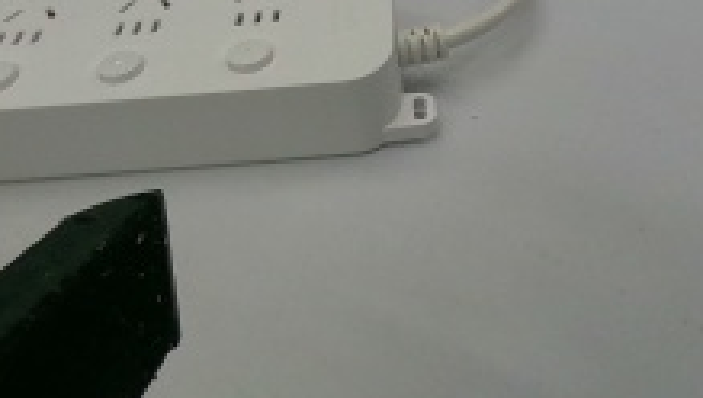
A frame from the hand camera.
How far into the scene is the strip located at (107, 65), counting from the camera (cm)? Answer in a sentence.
It's about 22.8 centimeters away.
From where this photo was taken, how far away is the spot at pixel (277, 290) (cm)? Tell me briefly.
About 20.0 centimeters.
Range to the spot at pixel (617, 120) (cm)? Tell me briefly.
Depth: 22.9 centimeters.
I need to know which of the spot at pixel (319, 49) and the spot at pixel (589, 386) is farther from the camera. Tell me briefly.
The spot at pixel (319, 49), by depth.
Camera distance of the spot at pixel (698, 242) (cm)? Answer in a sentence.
It's roughly 19.1 centimeters from the lens.
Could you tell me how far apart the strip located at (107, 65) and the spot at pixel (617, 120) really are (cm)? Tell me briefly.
roughly 16.8 centimeters
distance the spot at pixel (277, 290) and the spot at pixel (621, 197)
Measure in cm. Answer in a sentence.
I'd say 10.6 centimeters.
